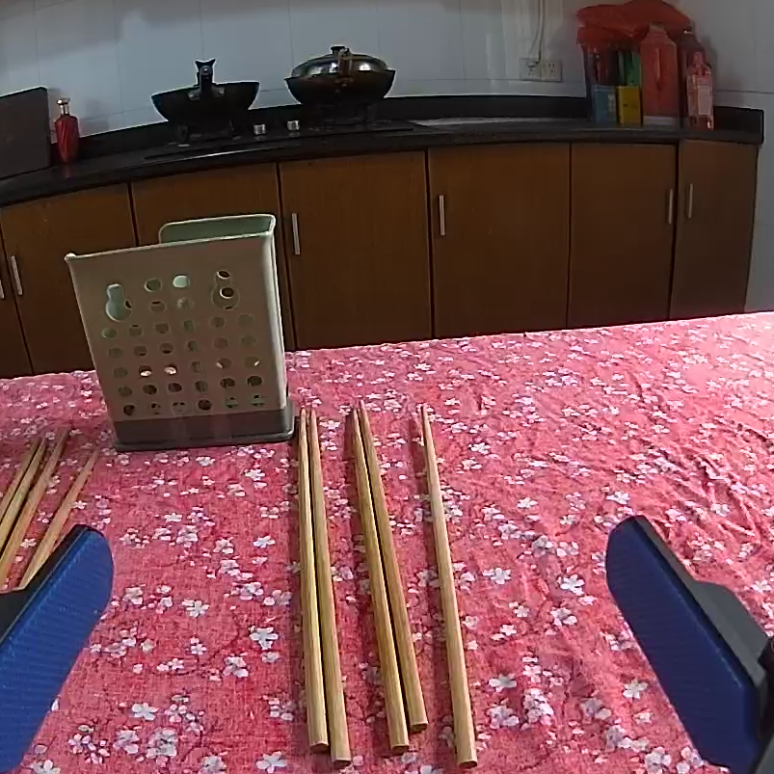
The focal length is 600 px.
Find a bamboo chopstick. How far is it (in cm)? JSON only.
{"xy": [466, 745], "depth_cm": 18.1}
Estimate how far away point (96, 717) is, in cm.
19.6
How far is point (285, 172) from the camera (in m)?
1.416
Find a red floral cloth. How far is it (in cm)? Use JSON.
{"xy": [171, 772], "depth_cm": 17.6}
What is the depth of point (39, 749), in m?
0.176
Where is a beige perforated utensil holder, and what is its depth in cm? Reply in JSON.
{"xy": [181, 319], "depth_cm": 35.9}
